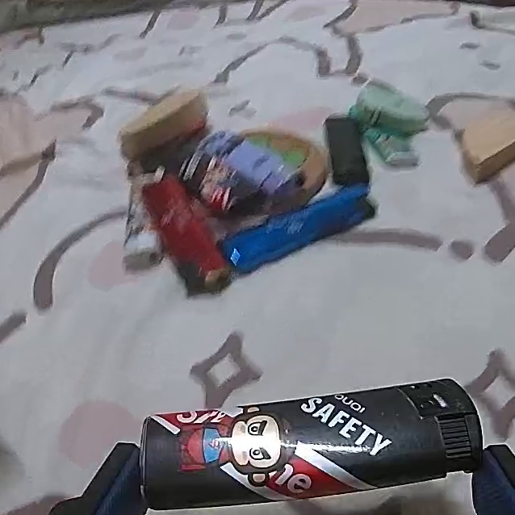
Prompt: For this image, determine the depth of the bedsheet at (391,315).
Response: 7.7 inches.

Prompt: How far should the jaws open to grab the black lighter?
Response: 0.9 inches.

